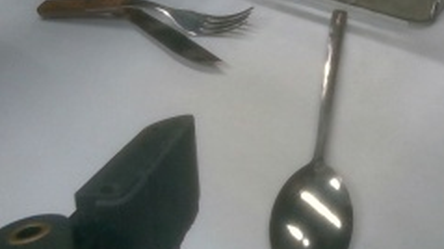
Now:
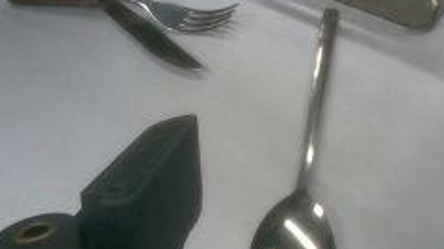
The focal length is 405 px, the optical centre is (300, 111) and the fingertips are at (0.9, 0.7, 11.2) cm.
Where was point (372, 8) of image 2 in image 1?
[378, 6]
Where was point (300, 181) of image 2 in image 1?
[316, 152]
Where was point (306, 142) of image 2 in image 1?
[321, 120]
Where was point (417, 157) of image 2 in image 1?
[424, 130]
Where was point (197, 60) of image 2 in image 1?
[217, 57]
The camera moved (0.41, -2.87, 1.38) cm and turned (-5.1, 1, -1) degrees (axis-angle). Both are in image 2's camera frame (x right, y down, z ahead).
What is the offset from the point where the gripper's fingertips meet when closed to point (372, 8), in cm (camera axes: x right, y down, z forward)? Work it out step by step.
Same point in image 1: (378, 6)
Lens distortion: small
With the camera's turn undone = (378, 6) rotated by (5.1, -1, 1) degrees = (375, -32)
Shift in y = -32 - 8 = -40 px
Pixels from centre = -32 - 111 = -143 px
Depth = (focal length · move down - pixels from centre · move ahead) / shift = (405 · (-2.87) - (-143) · 1.38) / (-40) = (-1162.35 - (-197.34)) / (-40) = -965.01 / (-40) = 24.1 cm
Right of the camera = (x - centre x) · depth / focal length = (372 - 300) · 24.1 / 405 = 4.3 cm
Down from the camera = (y - centre y) · depth / focal length = (8 - 111) · 24.1 / 405 = -6.1 cm
From the fingertips = (right, down, depth) - fingertips = (4.3, -6.1, 24.1) - (0.9, 0.7, 11.2) = (3.4, -6.8, 12.9) cm
Would the fingertips close on that exact spot? no
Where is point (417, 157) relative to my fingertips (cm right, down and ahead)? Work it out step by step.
Same point in image 1: (424, 130)
Lens distortion: small
With the camera's turn undone = (424, 130) rotated by (5.1, -1, 1) degrees = (416, 96)
Shift in y = 96 - 157 = -61 px
Pixels from centre = 96 - 111 = -15 px
Depth = (focal length · move down - pixels from centre · move ahead) / shift = (405 · (-2.87) - (-15) · 1.38) / (-61) = (-1162.35 - (-20.7)) / (-61) = -1141.65 / (-61) = 18.7 cm
Right of the camera = (x - centre x) · depth / focal length = (417 - 300) · 18.7 / 405 = 5.4 cm
Down from the camera = (y - centre y) · depth / focal length = (157 - 111) · 18.7 / 405 = 2.1 cm
From the fingertips = (right, down, depth) - fingertips = (5.4, 2.1, 18.7) - (0.9, 0.7, 11.2) = (4.5, 1.4, 7.5) cm
Would the fingertips close on that exact spot? no
